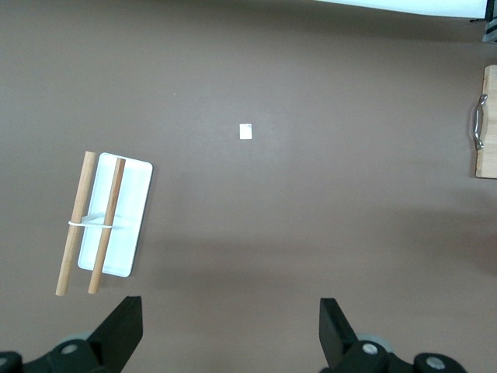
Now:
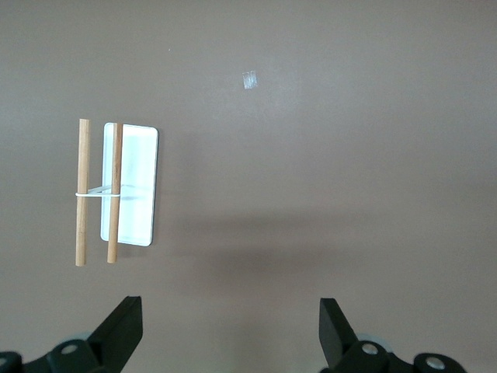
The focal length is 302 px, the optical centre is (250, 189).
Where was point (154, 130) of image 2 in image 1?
[150, 165]
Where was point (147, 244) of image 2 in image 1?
[127, 275]
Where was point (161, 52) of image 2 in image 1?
[166, 95]
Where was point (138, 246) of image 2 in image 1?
[117, 277]
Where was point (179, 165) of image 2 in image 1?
[169, 201]
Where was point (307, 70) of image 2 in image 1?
[297, 129]
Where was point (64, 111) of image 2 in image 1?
[59, 135]
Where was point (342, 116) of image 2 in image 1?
[322, 173]
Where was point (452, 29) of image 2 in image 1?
[415, 114]
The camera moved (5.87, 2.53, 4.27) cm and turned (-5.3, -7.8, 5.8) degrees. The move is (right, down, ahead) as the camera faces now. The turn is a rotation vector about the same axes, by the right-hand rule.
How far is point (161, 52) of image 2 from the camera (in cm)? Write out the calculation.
Same point in image 1: (166, 95)
Lens distortion: small
With the camera's turn undone = (166, 95) rotated by (5.3, 7.8, -5.8) degrees = (197, 74)
Shift in x = 197 - 161 = 36 px
Pixels from centre = 197 - 250 = -53 px
Depth = (focal length · move right - pixels from centre · move ahead) / shift = (302 · 5.87 - (-53) · 4.27) / 36 = (1772.74 - (-226.31)) / 36 = 1999.05 / 36 = 55.5 cm
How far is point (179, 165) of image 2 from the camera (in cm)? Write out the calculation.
Same point in image 1: (169, 201)
Lens distortion: small
With the camera's turn undone = (169, 201) rotated by (5.3, 7.8, -5.8) degrees = (212, 179)
Shift in x = 212 - 179 = 33 px
Pixels from centre = 212 - 250 = -38 px
Depth = (focal length · move right - pixels from centre · move ahead) / shift = (302 · 5.87 - (-38) · 4.27) / 33 = (1772.74 - (-162.26)) / 33 = 1935 / 33 = 58.6 cm
